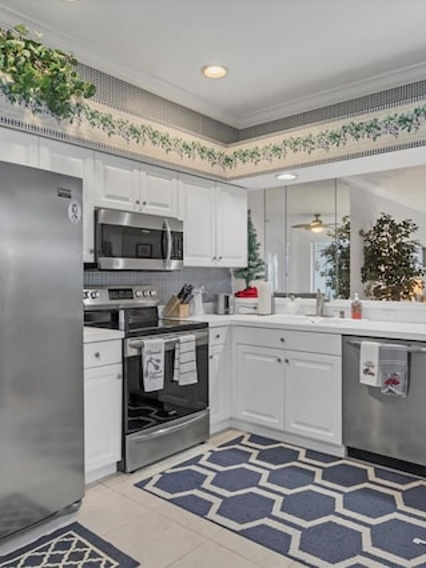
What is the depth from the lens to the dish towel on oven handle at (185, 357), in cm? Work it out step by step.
Edges: (185, 335), (185, 385)
True size across the view ≈ 35.1 cm
Apparent size = 385 - 335 = 50 px
Focal length ≈ 450 px
Depth = focal length × true size / apparent size = 450 × 35.1 / 50 = 315.9 cm
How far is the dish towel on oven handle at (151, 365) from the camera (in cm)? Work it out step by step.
Edges: (153, 338), (153, 392)
True size across the view ≈ 34.3 cm
Apparent size = 392 - 338 = 54 px
Depth = focal length × true size / apparent size = 450 × 34.3 / 54 = 285.8 cm
